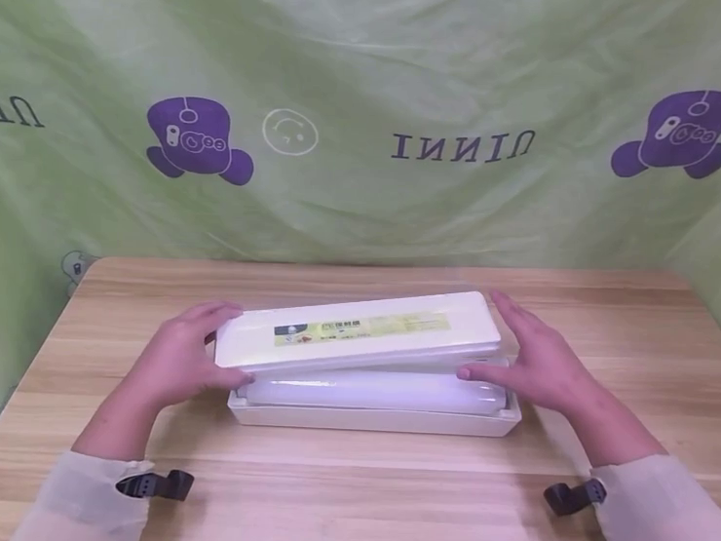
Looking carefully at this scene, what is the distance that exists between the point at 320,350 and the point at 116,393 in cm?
21.7

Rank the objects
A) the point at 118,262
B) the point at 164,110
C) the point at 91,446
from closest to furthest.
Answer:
the point at 91,446 < the point at 164,110 < the point at 118,262

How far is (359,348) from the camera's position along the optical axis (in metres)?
0.53

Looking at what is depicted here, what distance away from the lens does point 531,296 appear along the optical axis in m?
0.74

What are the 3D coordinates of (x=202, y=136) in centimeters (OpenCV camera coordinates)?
(-19.7, -18.5, 55.0)

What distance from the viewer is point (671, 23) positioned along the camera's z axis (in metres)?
0.48

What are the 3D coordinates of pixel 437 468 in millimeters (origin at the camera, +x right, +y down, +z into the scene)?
(92, 262, 557)

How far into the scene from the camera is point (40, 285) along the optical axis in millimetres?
696

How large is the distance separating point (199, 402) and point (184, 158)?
0.35 m

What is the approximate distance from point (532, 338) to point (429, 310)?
122 millimetres

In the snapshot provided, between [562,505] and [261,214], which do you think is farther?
[261,214]

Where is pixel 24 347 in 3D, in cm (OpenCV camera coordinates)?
(-49.1, 12.5, 64.3)

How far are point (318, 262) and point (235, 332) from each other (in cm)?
27.3

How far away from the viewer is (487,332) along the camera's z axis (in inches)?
21.67

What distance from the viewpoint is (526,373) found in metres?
0.49

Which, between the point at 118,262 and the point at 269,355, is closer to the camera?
the point at 269,355

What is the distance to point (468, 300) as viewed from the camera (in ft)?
1.91

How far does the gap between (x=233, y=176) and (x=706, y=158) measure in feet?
2.05

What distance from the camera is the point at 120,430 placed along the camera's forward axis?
428mm

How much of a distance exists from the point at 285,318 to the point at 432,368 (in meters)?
0.19

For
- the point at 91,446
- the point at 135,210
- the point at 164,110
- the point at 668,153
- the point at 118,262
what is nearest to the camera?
the point at 91,446

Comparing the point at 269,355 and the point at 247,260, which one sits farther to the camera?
the point at 247,260

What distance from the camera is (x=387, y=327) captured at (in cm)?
54.4
